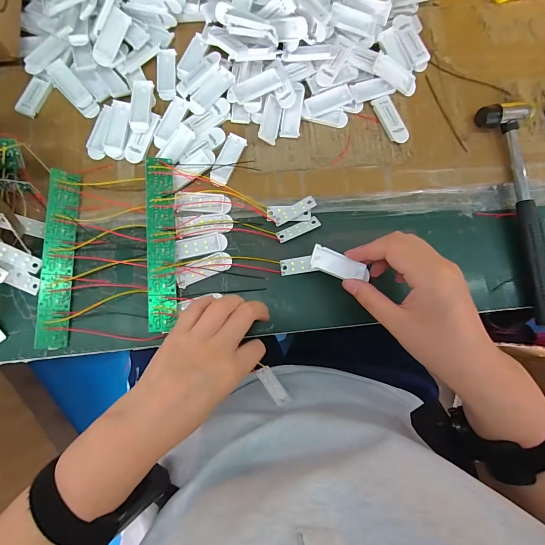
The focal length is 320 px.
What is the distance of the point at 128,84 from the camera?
13.80 inches

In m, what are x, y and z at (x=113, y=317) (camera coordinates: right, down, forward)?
(-0.159, 0.045, 0.323)

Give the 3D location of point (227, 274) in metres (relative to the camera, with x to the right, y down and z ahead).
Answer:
(-0.046, 0.002, 0.333)

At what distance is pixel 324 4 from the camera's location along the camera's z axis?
334 mm

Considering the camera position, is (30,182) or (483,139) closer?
(30,182)

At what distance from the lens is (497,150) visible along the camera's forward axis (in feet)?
1.168

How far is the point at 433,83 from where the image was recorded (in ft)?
1.201

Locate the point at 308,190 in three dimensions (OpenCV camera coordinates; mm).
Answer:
(38, -87, 344)

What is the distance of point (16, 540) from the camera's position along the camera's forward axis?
236 millimetres

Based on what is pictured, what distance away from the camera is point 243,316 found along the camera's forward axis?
0.875 feet

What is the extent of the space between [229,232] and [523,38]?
0.414 meters

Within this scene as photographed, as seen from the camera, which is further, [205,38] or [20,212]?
[205,38]

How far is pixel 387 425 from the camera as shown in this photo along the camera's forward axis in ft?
1.103

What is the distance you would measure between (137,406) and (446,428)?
10.46 inches

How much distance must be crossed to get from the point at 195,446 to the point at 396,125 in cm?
40.4

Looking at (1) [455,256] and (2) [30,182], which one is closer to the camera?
(2) [30,182]

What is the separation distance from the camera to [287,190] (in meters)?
0.345

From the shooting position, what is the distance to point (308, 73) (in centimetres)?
34.9

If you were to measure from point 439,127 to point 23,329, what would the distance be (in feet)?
1.595

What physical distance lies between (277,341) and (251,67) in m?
0.389

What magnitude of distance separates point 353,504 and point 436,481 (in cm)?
5.7
